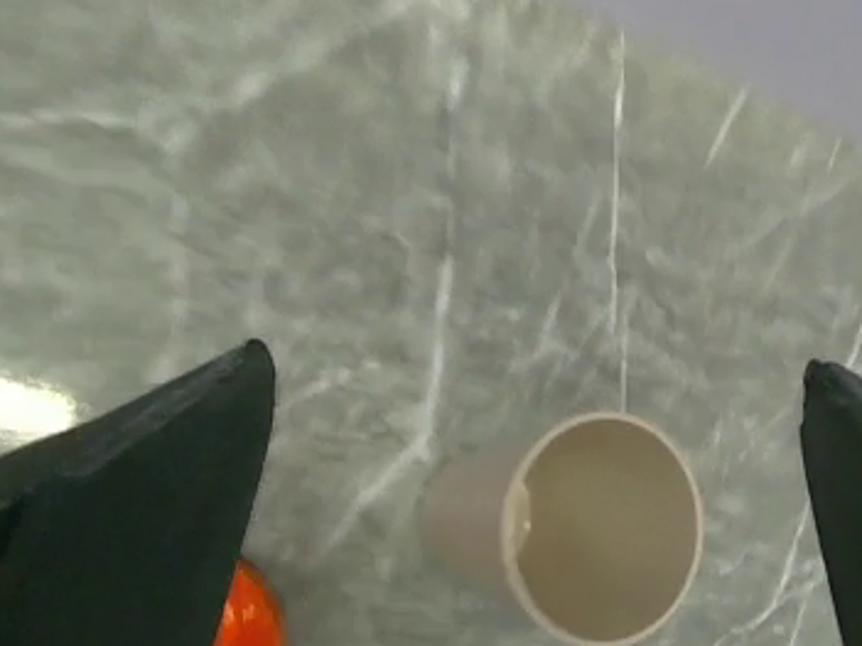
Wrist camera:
**sideways offset the beige cup at (x=580, y=526) vs gripper**
right by 0.3 inches

**Would a 1.8 inches advance of the TCP along its approach vector fall short of the beige cup at (x=580, y=526)?**
yep

